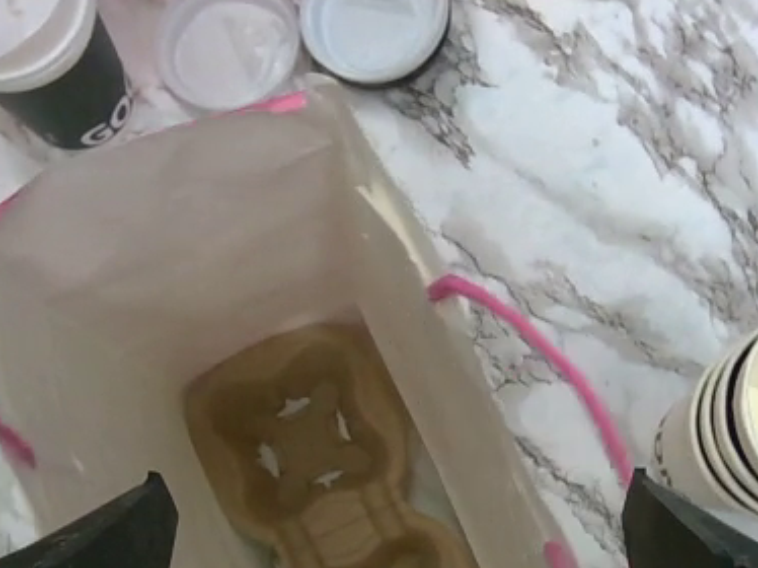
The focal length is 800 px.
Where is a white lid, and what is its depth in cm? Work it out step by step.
Pixel: (375, 1)
Opposite edges: (302, 5), (448, 5)
Size in the image = 448 - 302 = 146 px
Actual size ≈ 9.1 cm
Distance from the camera = focal length * actual size / size in the image = 800 * 9.1 / 146 = 49.9 cm
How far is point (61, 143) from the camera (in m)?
0.474
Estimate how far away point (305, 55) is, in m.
0.506
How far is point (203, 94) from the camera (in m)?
0.499
